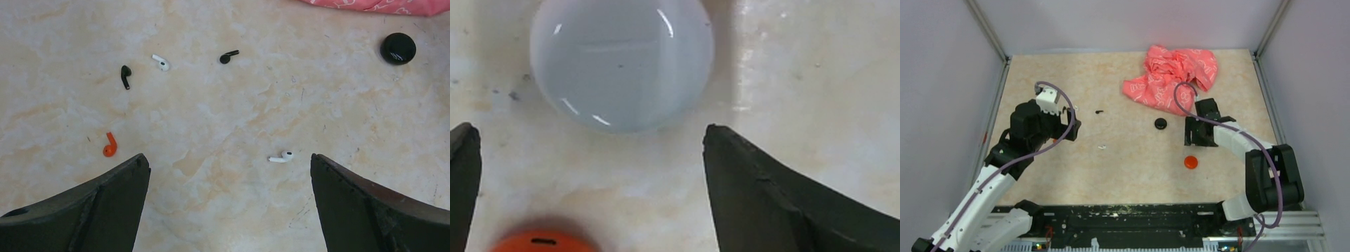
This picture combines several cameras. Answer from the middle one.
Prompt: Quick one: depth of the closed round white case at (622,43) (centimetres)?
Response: 13 centimetres

